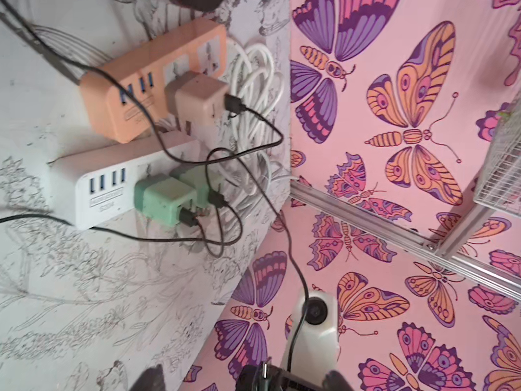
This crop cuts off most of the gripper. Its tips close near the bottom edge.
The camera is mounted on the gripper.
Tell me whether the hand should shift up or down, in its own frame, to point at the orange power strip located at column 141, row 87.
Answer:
up
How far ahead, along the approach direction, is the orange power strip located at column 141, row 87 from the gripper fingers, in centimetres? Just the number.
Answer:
21.9
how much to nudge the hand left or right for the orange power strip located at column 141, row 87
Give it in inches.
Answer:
left by 3.3
